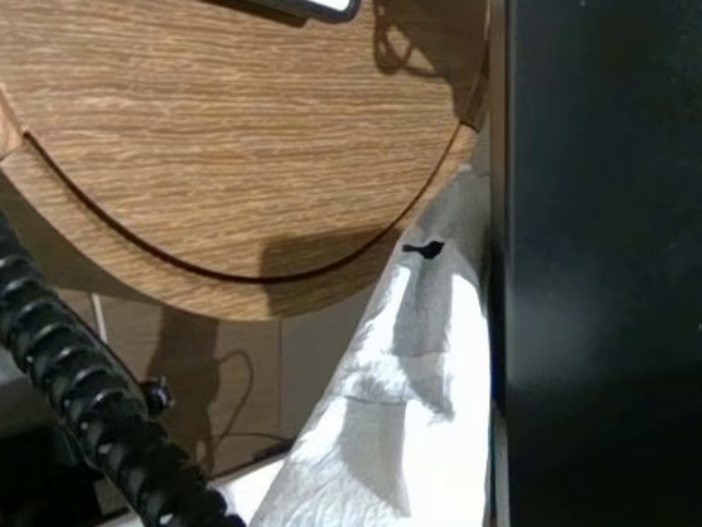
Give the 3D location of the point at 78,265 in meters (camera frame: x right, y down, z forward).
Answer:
(-0.097, 0.001, 0.384)

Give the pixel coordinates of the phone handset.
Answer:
(669, 77)

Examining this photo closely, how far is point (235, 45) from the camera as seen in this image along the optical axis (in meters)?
0.425

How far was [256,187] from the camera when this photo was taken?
17.39 inches

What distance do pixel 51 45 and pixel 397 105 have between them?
0.654 feet

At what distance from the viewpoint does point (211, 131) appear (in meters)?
0.420

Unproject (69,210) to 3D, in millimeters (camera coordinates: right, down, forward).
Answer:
(-96, -19, 369)

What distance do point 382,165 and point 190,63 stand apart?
0.429 ft

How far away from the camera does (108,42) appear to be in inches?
14.87

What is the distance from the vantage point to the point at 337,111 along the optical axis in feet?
1.566

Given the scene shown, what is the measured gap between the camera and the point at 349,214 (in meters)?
0.491

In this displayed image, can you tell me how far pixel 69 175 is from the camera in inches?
14.59

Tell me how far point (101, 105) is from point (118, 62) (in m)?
0.018

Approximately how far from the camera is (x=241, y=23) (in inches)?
16.71
